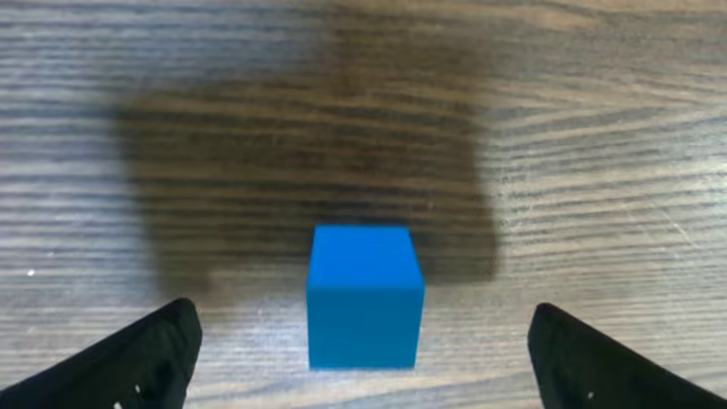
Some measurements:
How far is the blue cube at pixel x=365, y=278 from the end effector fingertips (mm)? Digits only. 23
